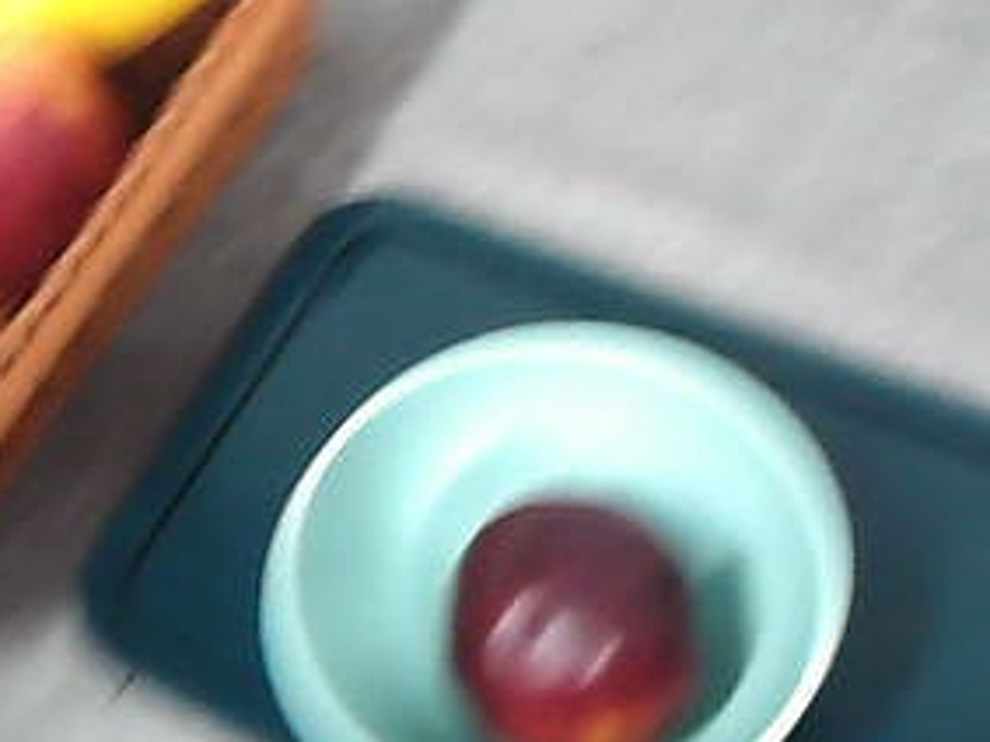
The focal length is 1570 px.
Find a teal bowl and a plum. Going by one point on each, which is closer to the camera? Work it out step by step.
Teal bowl: pixel (589, 411), depth ≈ 37.6 cm
Plum: pixel (575, 614), depth ≈ 32.9 cm
Comparison: 32.9 < 37.6
Closer: plum
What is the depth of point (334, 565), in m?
0.36
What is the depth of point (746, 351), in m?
0.41
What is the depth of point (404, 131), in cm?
46.3
